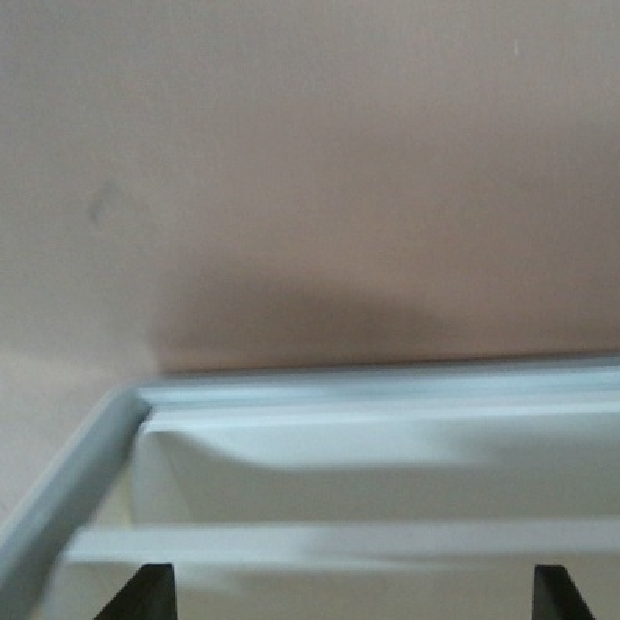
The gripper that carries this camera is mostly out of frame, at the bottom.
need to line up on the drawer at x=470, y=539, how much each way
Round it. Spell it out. right three centimetres and up one centimetre
